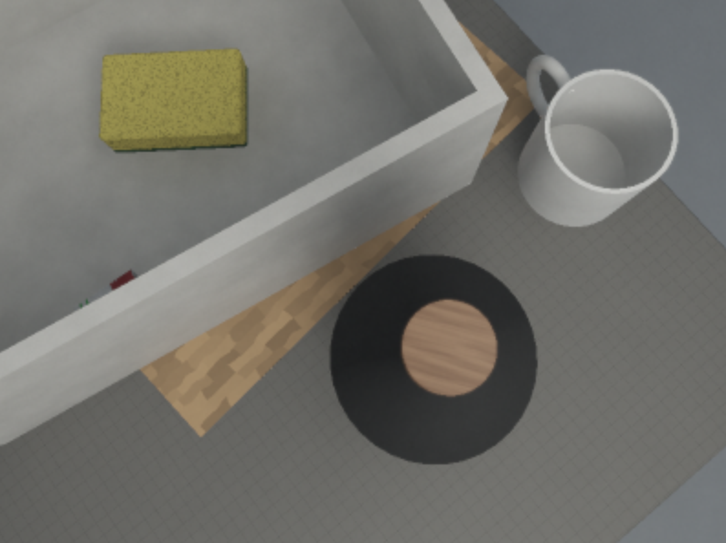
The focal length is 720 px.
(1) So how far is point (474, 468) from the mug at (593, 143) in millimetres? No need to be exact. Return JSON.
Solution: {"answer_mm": 263}
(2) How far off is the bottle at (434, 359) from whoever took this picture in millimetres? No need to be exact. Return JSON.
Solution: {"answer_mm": 230}
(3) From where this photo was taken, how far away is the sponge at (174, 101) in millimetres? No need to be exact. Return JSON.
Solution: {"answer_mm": 535}
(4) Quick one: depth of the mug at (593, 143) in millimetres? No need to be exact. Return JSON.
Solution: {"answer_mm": 555}
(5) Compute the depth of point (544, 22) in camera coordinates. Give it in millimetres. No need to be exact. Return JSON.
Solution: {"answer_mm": 1321}
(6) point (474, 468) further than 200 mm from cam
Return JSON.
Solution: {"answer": true}
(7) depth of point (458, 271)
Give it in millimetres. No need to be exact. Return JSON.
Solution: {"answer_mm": 296}
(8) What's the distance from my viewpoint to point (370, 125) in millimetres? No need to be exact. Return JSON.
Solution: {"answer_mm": 563}
